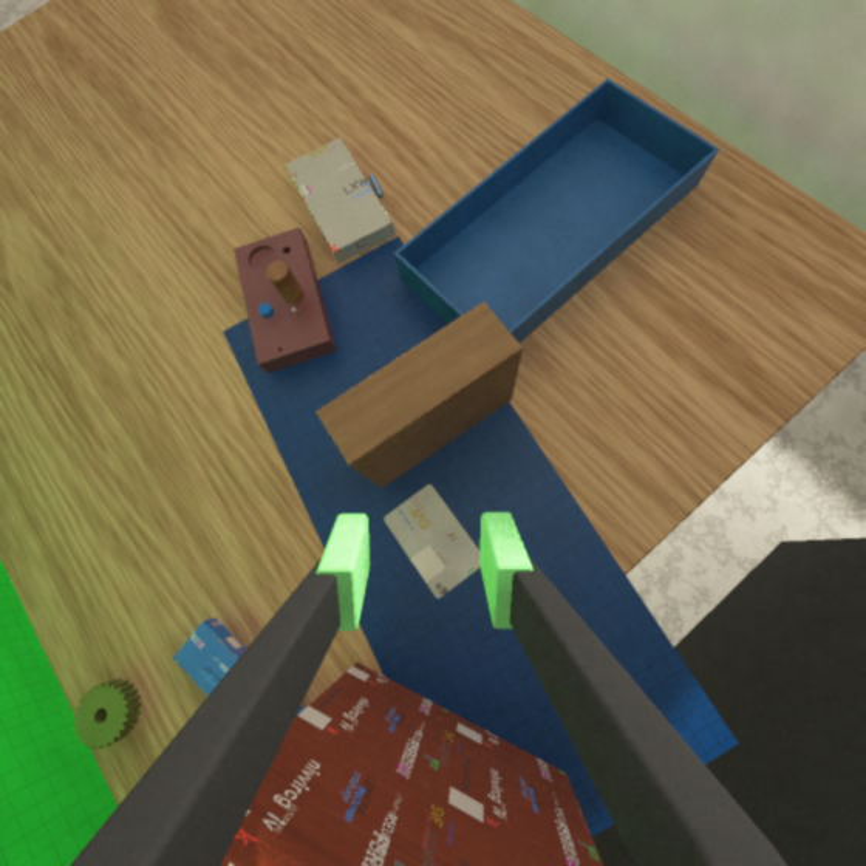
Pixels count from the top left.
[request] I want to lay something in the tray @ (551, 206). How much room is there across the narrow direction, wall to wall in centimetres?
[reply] 13.4cm
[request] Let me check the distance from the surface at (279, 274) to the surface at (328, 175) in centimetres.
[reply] 16.6cm
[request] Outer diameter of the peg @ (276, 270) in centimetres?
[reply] 2.2cm
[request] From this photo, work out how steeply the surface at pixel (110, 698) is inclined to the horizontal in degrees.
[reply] 1°
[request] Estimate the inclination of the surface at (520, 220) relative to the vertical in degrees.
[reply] 90°
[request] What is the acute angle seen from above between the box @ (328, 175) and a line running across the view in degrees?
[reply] 63°
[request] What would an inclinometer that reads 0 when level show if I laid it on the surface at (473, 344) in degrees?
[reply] 0°
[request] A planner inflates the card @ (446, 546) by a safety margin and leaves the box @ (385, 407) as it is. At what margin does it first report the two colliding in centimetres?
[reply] 2.2cm
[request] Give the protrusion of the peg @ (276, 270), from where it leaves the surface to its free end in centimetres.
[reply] 4.0cm
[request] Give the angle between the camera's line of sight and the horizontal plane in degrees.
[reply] 73°
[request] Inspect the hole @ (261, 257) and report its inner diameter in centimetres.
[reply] 3.0cm
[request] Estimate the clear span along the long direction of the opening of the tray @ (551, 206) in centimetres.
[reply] 29.2cm
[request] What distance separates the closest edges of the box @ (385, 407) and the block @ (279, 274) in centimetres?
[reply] 10.0cm
